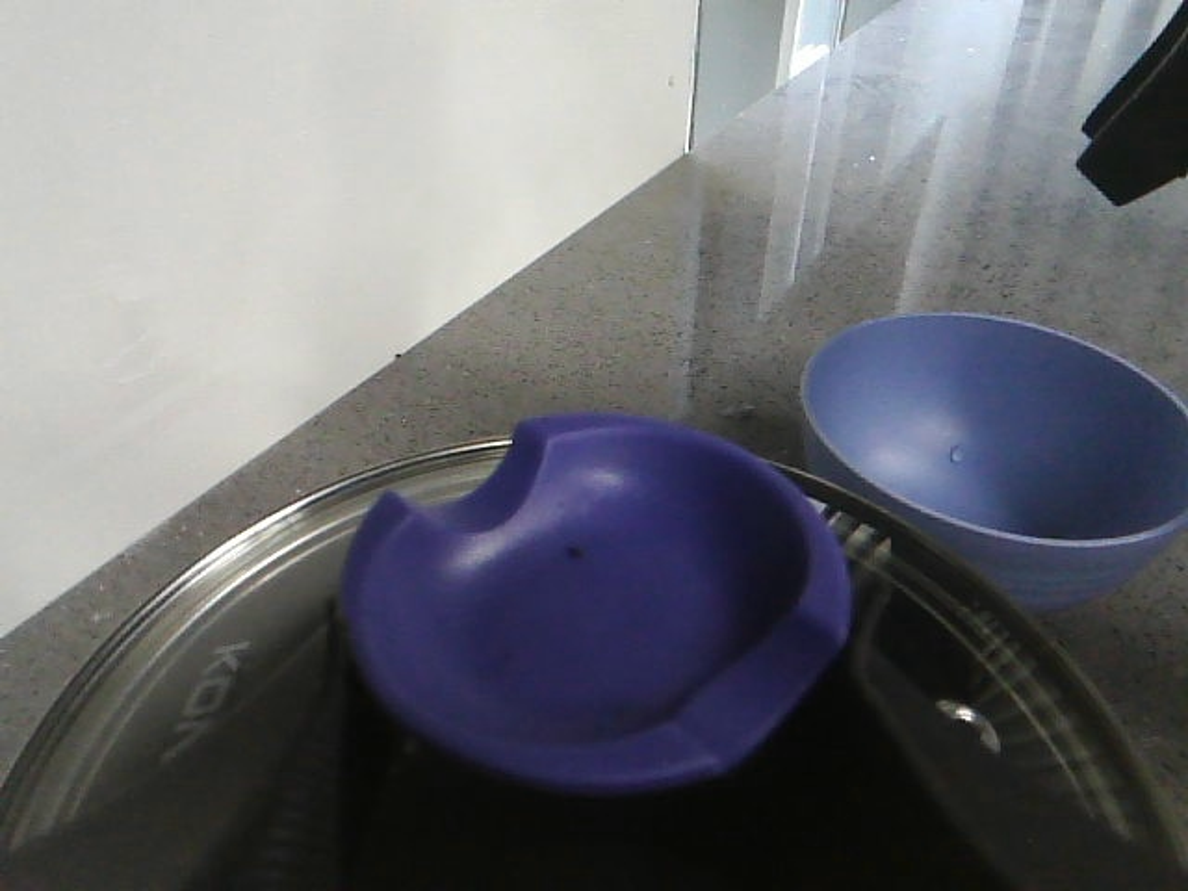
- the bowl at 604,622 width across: 5.9 centimetres
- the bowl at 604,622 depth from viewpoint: 11.3 centimetres
